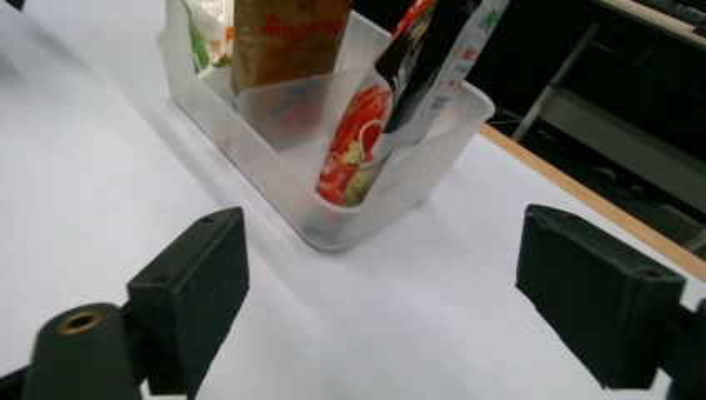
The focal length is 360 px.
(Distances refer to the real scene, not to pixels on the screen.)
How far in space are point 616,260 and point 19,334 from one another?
0.750 feet

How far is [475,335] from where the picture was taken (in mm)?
224

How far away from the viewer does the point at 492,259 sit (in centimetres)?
27.4

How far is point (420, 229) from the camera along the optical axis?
0.906 feet

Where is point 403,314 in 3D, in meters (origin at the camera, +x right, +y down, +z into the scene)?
(0.032, 0.070, 0.221)

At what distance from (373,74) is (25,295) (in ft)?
0.74

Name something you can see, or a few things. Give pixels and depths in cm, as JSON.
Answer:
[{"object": "red pouch", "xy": [392, 117], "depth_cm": 16.3}, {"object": "bin", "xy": [257, 165], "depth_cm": 23.8}, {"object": "brown packet", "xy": [287, 39], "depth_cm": 22.3}]

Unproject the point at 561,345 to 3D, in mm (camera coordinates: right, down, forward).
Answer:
(137, 95, 235)

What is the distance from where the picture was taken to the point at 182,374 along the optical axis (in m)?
0.07

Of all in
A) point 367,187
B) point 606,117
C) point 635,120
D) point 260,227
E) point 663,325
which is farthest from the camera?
point 635,120

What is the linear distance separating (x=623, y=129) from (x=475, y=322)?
1598 mm

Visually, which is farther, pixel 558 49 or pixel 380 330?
pixel 558 49

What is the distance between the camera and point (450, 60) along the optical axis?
0.483ft

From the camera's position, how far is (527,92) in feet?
6.35

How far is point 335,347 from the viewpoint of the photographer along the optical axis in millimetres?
196

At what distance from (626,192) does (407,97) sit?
2.10 m

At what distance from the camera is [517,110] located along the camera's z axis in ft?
6.61

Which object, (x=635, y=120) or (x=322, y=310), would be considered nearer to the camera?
(x=322, y=310)
